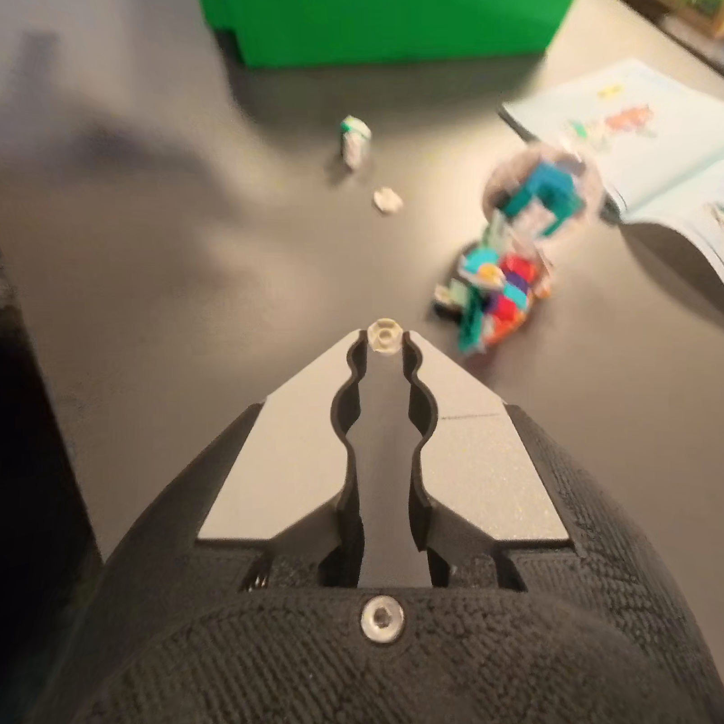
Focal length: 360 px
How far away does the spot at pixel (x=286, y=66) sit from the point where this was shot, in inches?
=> Looks like 11.2 inches.
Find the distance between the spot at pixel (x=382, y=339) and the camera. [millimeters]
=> That's 153 millimeters.
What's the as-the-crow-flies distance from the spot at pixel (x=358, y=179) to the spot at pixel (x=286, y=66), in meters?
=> 0.125 meters or so.
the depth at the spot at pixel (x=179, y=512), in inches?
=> Approximately 2.8 inches.
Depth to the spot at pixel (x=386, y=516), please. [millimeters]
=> About 161 millimeters.
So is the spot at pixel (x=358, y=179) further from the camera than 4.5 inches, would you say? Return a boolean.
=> True
